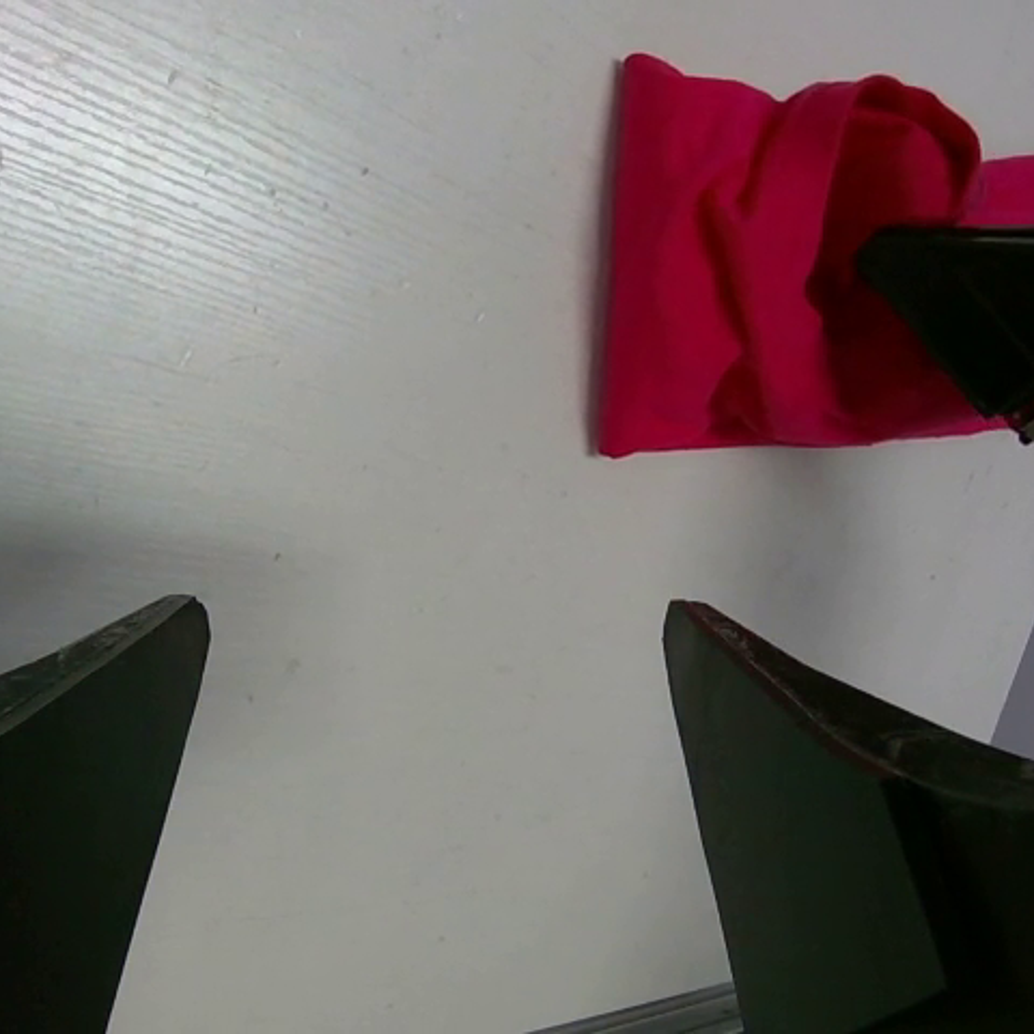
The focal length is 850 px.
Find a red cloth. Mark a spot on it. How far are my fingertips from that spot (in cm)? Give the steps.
Where the fingertips would meet: pixel (431, 620), depth ≈ 14.9 cm
Red cloth: pixel (748, 334), depth ≈ 33.8 cm
Ahead = object depth − fingertip depth = 33.8 − 14.9 = 18.9 cm
Right of the fingertips ≈ 12.0 cm
Down from the fingertips ≈ -9.3 cm
Distance = √(ahead² + right² + down²) = √(18.9² + 12.0² + (-9.3)²) = 24.2 cm
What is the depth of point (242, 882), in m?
0.333
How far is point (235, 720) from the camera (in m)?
0.313
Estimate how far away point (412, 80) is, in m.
0.288
